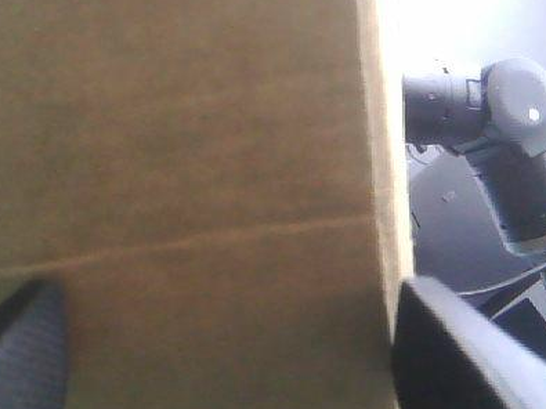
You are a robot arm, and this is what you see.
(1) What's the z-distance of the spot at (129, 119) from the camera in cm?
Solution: 10.9
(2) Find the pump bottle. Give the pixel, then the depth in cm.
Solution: not found
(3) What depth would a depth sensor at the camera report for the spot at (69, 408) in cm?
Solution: 12.5
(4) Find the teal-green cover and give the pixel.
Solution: not found
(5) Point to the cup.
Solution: not in frame
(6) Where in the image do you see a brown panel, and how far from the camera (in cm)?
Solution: (96, 97), 10.8cm
